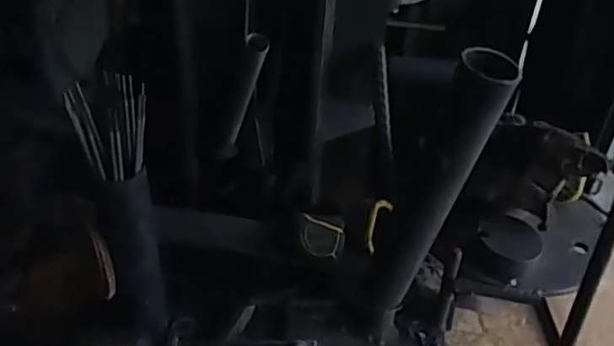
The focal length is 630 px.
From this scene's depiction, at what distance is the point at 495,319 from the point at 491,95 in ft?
4.49

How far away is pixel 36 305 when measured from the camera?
2.247 ft

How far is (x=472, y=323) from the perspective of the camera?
1735 mm

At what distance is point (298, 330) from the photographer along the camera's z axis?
0.70 meters

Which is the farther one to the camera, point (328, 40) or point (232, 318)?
point (328, 40)

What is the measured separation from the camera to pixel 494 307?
1747mm

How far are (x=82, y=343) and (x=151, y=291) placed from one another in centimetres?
12.5

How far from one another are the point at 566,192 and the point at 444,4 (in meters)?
1.27

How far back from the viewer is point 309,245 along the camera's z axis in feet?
2.29

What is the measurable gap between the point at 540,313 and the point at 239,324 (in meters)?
1.30

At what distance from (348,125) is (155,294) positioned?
0.36 metres

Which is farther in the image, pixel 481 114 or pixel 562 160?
pixel 562 160

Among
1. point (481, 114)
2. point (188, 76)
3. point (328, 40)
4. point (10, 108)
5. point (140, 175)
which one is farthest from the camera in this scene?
point (10, 108)

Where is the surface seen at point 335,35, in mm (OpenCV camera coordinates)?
(37, -180, 822)

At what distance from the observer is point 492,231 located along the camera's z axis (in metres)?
0.70

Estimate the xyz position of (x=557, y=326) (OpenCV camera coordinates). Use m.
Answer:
(0.663, 0.406, 1.660)

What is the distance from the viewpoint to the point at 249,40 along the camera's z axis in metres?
0.61

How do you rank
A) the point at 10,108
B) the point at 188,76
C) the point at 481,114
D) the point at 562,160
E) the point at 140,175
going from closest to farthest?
the point at 481,114 < the point at 140,175 < the point at 562,160 < the point at 188,76 < the point at 10,108

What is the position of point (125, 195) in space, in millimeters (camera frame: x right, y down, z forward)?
(-162, 20, 558)

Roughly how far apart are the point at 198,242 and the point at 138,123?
0.676 feet

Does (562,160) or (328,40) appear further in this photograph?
(328,40)

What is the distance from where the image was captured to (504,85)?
0.49 m

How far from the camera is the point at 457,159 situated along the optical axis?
54.0 centimetres
